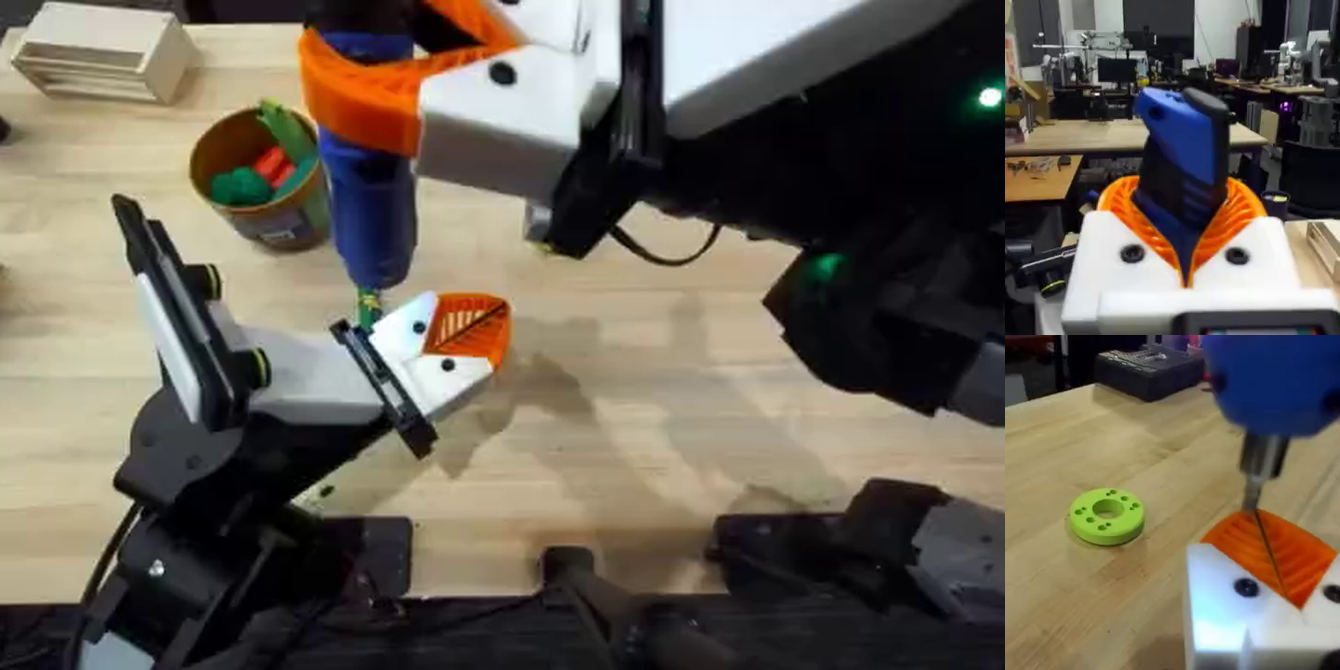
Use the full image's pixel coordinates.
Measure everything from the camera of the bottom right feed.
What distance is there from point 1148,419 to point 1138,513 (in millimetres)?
314

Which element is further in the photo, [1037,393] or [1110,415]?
[1037,393]

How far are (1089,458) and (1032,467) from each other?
8.4cm

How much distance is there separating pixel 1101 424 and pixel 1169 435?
126 mm

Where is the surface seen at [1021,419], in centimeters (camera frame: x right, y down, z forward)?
(-26.5, -14.6, 59.6)

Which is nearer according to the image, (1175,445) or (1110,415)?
(1175,445)

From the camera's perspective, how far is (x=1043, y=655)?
278 mm

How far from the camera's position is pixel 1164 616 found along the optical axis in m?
0.32

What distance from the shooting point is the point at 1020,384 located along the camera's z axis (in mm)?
1469

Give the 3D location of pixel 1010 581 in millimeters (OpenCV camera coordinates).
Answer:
(-158, 78, 330)

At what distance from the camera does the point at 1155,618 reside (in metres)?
0.32

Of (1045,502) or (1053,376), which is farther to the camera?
(1053,376)

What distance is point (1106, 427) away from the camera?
615 mm

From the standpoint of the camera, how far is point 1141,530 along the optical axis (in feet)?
1.33

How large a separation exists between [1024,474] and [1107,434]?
17.4 centimetres

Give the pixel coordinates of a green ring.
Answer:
(1105, 516)

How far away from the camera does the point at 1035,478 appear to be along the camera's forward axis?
46.7 centimetres

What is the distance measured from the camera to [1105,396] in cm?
72.3
